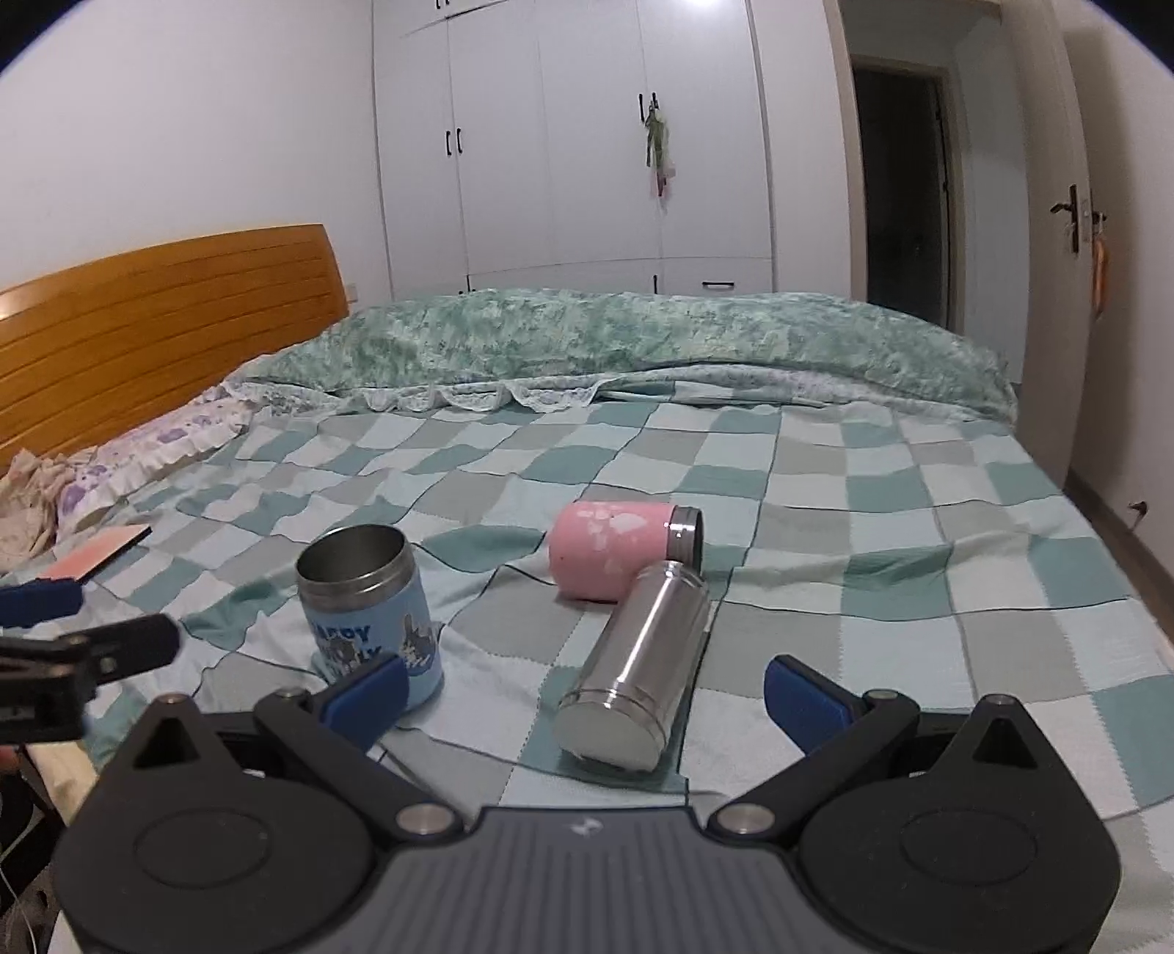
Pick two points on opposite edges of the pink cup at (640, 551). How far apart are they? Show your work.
Real span: about 11.7 cm
Edges: (548, 550), (702, 553)
Apparent span = sqrt((702 - 548)^2 + (553 - 550)^2) = 154 px
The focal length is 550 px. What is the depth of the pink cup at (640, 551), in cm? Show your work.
Depth = focal length * real span / apparent span = 550 * 11.7 / 154 = 41.8 cm
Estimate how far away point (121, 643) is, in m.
0.126
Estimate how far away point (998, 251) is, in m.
2.069
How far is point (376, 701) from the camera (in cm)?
11.0
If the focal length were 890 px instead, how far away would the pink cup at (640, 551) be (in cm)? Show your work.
Depth = focal length * real span / apparent span = 890 * 11.7 / 154 = 67.6 cm
